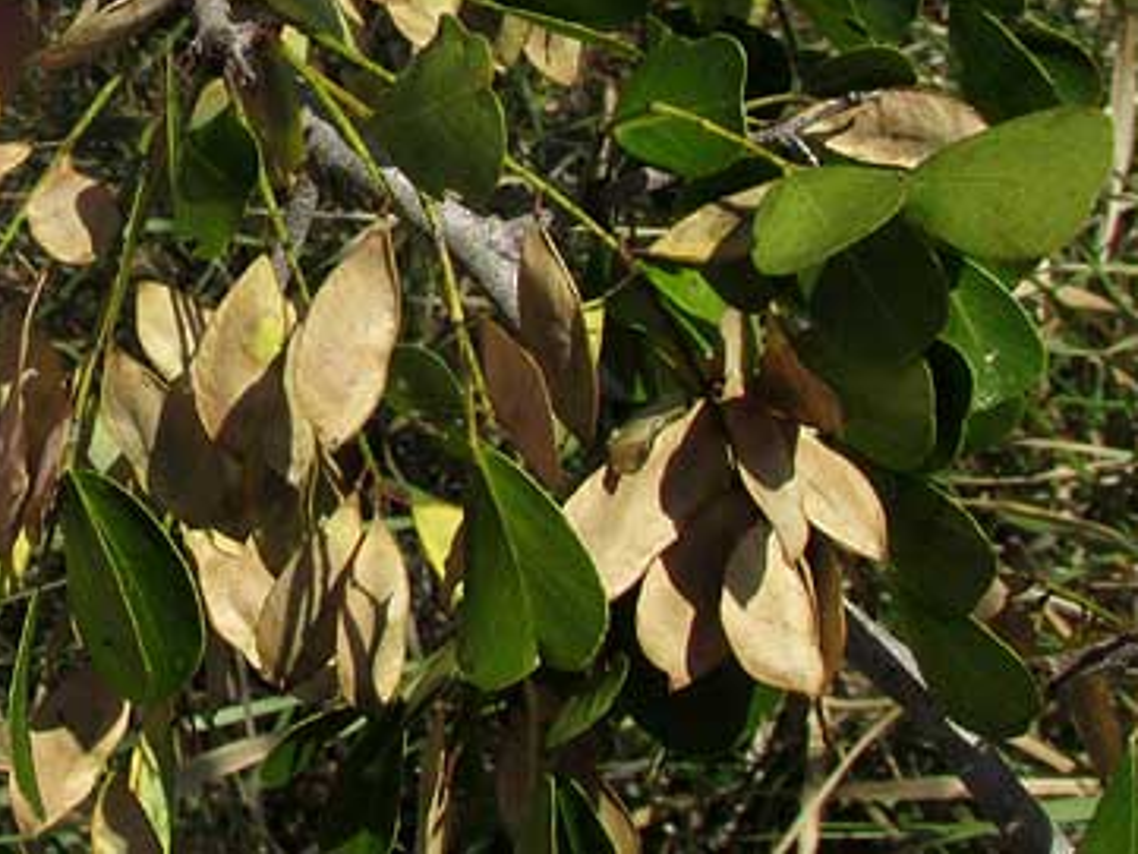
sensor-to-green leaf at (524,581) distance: 49.8 centimetres
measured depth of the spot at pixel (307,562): 51.7 centimetres
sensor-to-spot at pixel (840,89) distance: 52.2 centimetres
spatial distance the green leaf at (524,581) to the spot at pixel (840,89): 9.3 centimetres
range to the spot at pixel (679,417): 51.4 centimetres
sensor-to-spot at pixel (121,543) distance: 50.3 centimetres
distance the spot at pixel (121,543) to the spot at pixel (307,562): 3.2 centimetres
